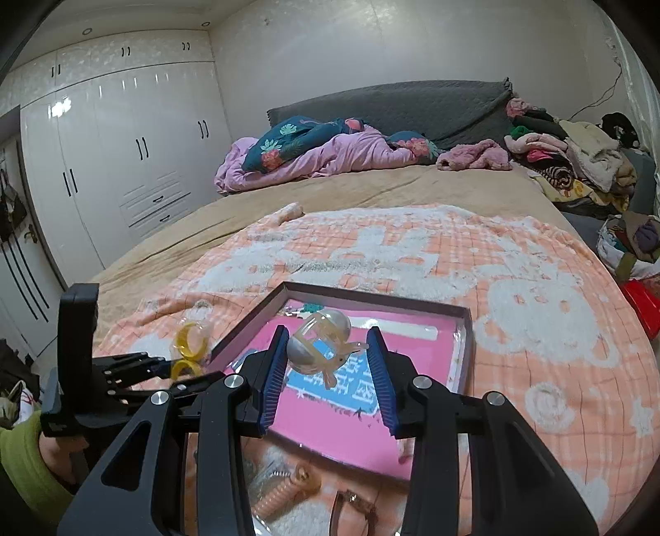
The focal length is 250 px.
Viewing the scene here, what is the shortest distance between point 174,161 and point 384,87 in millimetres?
2067

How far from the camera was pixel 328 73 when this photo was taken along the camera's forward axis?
1772 millimetres

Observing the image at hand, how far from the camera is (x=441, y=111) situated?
57.43 inches

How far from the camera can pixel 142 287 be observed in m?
0.635

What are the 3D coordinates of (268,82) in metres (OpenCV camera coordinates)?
(-0.616, -1.939, 2.028)

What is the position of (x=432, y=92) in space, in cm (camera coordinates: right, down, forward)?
(78.8, -133.5, 143.5)

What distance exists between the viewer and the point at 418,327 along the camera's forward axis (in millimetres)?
327

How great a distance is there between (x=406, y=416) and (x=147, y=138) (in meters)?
2.669

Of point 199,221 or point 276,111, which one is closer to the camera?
point 199,221

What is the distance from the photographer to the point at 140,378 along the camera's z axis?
17.8cm

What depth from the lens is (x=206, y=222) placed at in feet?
3.661

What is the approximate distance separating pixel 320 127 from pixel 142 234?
5.899ft

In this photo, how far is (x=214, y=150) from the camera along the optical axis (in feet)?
7.949

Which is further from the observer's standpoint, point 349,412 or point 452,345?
point 452,345

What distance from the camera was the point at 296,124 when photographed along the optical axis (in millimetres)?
1463

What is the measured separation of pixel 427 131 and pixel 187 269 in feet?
5.872

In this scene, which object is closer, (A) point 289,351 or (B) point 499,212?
(A) point 289,351
